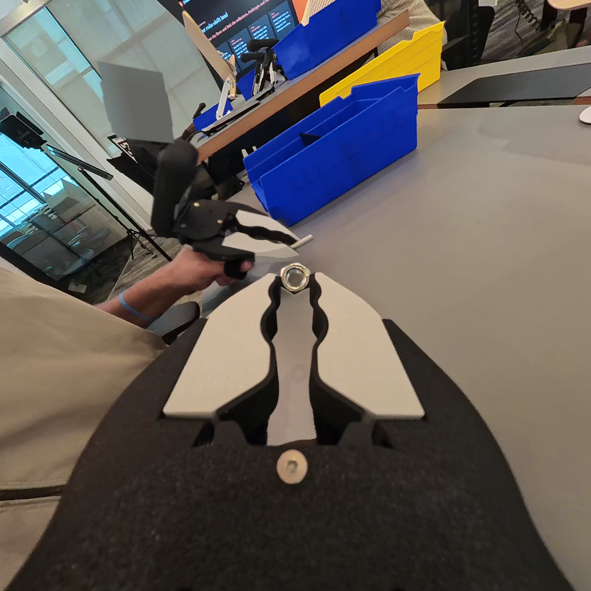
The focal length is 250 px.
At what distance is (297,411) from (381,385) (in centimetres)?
16.5

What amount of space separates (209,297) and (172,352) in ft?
1.158

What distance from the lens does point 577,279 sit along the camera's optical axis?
18.5cm

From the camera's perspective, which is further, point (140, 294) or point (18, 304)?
point (140, 294)

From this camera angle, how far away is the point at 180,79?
3.865 metres

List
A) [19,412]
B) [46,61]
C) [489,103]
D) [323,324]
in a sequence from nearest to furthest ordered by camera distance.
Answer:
[323,324] < [19,412] < [489,103] < [46,61]

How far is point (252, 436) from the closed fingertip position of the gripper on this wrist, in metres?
0.156

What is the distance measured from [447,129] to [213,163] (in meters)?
0.699

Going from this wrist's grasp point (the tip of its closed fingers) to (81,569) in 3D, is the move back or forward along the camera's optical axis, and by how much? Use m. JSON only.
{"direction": "back", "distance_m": 0.106}

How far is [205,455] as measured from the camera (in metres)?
0.051

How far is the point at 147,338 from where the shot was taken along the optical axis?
1.234ft

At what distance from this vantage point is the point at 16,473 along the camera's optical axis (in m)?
0.185

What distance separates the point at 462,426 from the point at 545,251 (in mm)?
239

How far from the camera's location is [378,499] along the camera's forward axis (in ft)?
0.147

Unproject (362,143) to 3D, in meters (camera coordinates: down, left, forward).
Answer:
(-0.244, -0.107, 0.397)

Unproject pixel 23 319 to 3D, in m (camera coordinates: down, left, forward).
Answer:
(0.025, 0.280, 0.255)

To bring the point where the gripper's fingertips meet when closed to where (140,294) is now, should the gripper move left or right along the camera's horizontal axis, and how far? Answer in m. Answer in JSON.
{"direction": "left", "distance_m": 0.225}

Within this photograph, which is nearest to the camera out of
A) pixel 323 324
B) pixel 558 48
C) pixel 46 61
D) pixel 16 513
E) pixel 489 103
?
pixel 323 324

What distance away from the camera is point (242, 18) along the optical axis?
2.826m

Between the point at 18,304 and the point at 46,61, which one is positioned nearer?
the point at 18,304

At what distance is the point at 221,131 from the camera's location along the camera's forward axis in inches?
28.35

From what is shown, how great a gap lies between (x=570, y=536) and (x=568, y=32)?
128.72 inches

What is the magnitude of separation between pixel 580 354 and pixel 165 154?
1.149 ft

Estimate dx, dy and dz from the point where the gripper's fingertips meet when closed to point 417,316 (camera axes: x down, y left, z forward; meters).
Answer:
(0.029, -0.110, 0.080)

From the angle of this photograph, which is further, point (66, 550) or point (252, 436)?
point (252, 436)

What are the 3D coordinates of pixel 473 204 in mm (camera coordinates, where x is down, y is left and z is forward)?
(-105, -205, 285)

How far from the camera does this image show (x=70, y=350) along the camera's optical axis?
27.1cm
